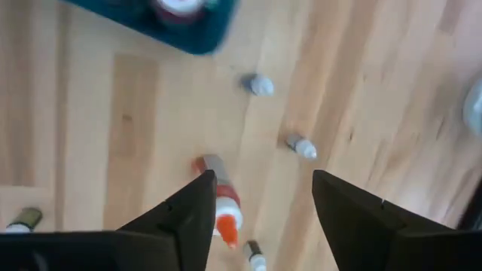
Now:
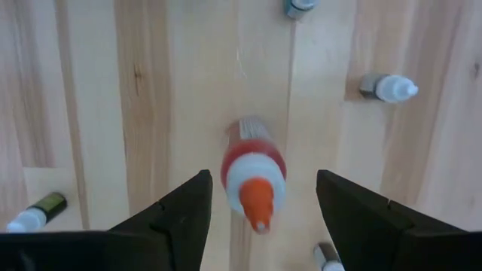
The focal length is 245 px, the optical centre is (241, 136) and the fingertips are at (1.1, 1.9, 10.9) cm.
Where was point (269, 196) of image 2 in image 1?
[234, 226]
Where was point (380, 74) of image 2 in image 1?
[298, 136]
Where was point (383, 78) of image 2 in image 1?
[300, 140]
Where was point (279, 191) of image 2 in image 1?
[238, 219]
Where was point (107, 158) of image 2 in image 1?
[88, 181]
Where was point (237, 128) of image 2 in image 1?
[202, 162]
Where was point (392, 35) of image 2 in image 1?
[308, 111]
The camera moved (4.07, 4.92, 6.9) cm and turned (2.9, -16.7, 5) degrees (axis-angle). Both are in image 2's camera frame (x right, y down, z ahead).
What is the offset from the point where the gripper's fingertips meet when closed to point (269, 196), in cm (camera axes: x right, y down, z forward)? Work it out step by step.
In image 1: (234, 226)
Lens distortion: small
Without the rotation = (234, 226) rotated by (-2.9, 16.7, -5) degrees = (317, 241)
Parallax in x = 317 - 269 = 48 px
Pixels from centre = 317 - 241 = 76 px
Depth = (focal length * move right - pixels from centre * move ahead) / parallax = (245 * 4.07 - 76 * 6.9) / 48 = (997.15 - 524.4) / 48 = 472.75 / 48 = 9.8 cm
Right of the camera = (x - centre x) * depth / focal length = (269 - 241) * 9.8 / 245 = 1.1 cm
Down from the camera = (y - centre y) * depth / focal length = (196 - 136) * 9.8 / 245 = 2.4 cm
From the fingertips = (right, down, depth) - fingertips = (1.1, 2.4, 9.8) - (1.1, 1.9, 10.9) = (0.0, 0.5, -1.1) cm
If I closed now, would that point be between the fingertips? yes
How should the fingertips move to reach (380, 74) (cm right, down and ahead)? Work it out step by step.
In image 1: (298, 136)
Lens distortion: small
Without the rotation = (298, 136) rotated by (-2.9, 16.7, -5) degrees = (382, 140)
Parallax in y = 140 - 74 = 66 px
Pixels from centre = 140 - 136 = 4 px
Depth = (focal length * move down - pixels from centre * move ahead) / parallax = (245 * 4.92 - 4 * 6.9) / 66 = (1205.4 - 27.6) / 66 = 1177.8 / 66 = 17.8 cm
Right of the camera: about 10.2 cm
Down from the camera: about -4.6 cm
From the fingertips = (right, down, depth) - fingertips = (10.2, -4.6, 17.8) - (1.1, 1.9, 10.9) = (9.1, -6.5, 6.9) cm
If I closed now, would that point be between the fingertips? no
